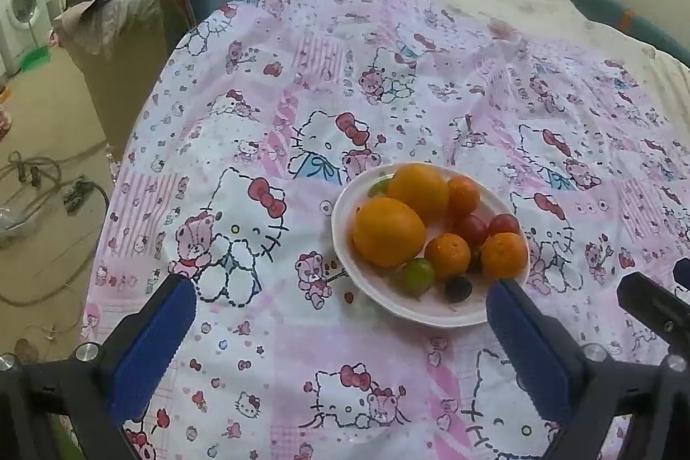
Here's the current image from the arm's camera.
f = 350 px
Is the green fruit near (414,279) more than 5cm in width?
A. No
B. Yes
A
Please compare the green fruit near (414,279) and the pink cartoon-cat sheet near (296,398) and say which is nearer to the camera.
A. the green fruit
B. the pink cartoon-cat sheet
B
